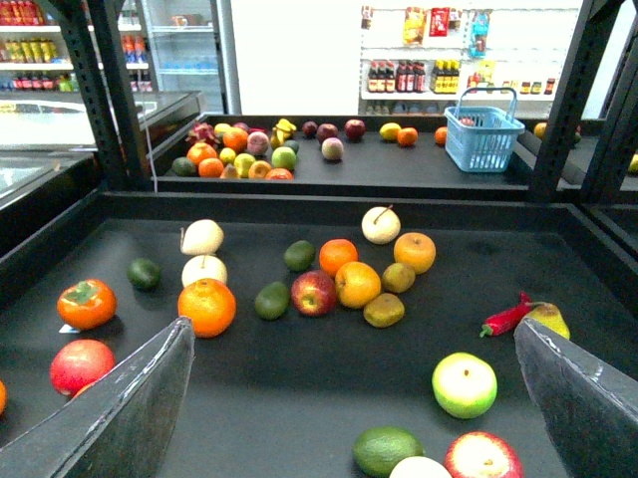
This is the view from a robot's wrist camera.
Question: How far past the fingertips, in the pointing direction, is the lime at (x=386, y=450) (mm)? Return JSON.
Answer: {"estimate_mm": 203}

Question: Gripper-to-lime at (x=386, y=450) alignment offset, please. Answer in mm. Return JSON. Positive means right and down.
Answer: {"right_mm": 70, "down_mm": 373}

